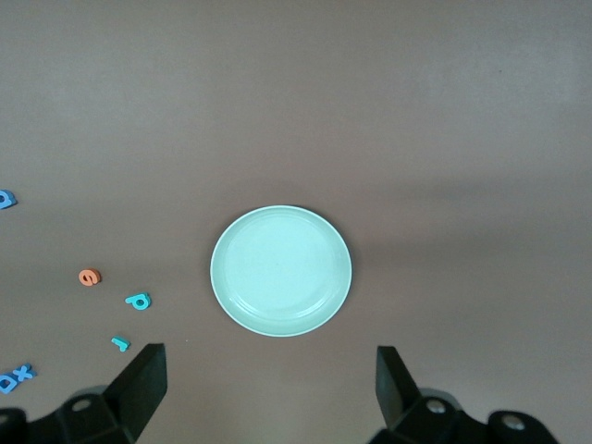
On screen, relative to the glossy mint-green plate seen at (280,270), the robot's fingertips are lower.
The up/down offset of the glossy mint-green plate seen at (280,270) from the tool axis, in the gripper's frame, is 2 inches down.
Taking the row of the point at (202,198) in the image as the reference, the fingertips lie below it.
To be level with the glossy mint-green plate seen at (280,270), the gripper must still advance 14 inches.
